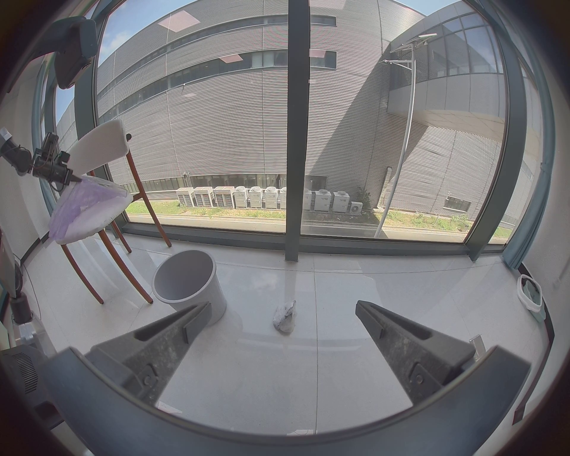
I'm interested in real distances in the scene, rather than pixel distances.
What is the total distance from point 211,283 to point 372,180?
79.3 centimetres

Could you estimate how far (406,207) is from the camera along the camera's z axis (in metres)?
0.708

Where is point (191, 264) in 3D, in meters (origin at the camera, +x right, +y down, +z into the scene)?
(-0.347, 0.136, 0.521)

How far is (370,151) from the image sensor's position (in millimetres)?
597

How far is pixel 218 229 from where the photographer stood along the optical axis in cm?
90.9

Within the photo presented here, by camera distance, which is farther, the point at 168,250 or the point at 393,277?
the point at 168,250

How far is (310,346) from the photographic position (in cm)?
44.3

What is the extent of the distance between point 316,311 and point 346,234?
1.570 ft

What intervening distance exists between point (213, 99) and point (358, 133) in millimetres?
665

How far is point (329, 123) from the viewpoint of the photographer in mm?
559

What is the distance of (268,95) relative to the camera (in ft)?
1.706

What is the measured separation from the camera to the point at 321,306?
567mm

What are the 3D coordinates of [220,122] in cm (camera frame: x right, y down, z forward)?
(-29.4, -48.6, 59.7)

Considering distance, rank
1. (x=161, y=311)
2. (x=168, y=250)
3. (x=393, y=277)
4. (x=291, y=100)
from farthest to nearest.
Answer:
(x=168, y=250) → (x=393, y=277) → (x=161, y=311) → (x=291, y=100)

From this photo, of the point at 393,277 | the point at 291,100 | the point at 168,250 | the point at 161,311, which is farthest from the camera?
the point at 168,250

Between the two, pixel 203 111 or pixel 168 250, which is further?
pixel 168 250

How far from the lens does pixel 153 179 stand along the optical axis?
78.5cm

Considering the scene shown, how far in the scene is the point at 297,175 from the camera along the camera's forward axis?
1.707ft

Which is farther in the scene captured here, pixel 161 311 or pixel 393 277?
pixel 393 277

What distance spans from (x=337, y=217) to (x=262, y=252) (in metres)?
0.446

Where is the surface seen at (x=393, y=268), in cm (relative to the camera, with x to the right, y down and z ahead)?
(58.9, 21.5, 70.9)

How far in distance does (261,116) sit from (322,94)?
0.275 m

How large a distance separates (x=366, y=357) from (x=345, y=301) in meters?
0.236
